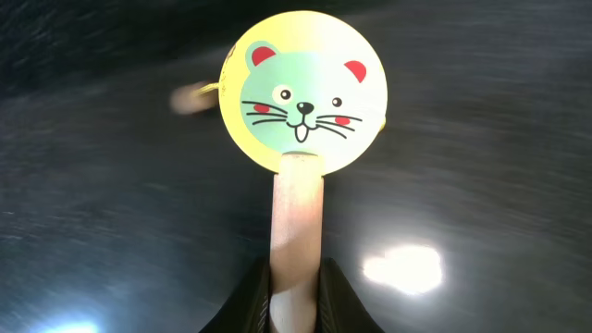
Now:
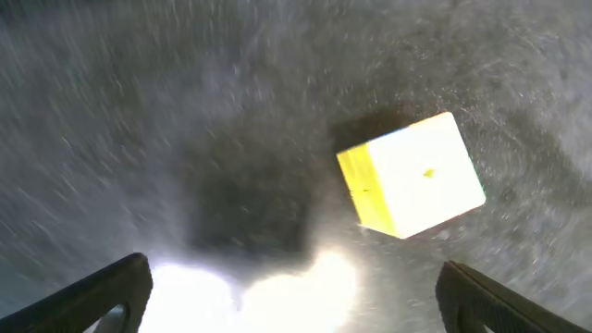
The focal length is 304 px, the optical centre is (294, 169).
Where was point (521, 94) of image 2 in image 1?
out of view
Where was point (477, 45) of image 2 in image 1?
out of view
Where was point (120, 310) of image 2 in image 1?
on the gripper
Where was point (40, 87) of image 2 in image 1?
out of view
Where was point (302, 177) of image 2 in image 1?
out of view
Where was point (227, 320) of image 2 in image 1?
out of view
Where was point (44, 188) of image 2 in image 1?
out of view
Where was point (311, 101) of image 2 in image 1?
out of view
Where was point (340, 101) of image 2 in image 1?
out of view
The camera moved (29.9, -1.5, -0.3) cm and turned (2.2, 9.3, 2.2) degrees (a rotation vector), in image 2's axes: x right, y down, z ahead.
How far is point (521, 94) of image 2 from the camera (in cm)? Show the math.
Match in image 1: out of view, so can't triangulate
Depth ≈ 22.3 cm
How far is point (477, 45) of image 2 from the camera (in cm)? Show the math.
Match in image 1: out of view, so can't triangulate
Depth ≈ 22.3 cm
